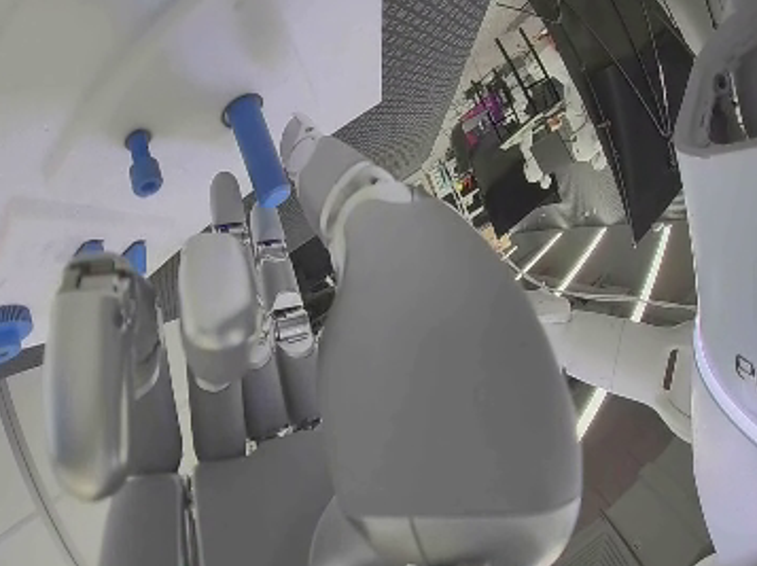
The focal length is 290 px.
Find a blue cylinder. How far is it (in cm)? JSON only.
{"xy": [244, 115], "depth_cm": 12.1}
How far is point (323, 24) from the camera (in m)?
0.117
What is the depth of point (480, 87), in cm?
204.5
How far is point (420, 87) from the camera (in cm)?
24.9
